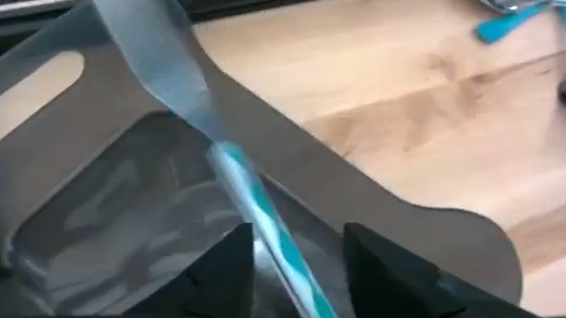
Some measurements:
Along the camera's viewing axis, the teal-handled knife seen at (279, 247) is 14.4 cm out.
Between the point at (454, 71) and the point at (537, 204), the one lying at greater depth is the point at (454, 71).
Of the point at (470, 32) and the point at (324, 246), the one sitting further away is the point at (470, 32).
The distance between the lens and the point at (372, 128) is 25.2 cm.
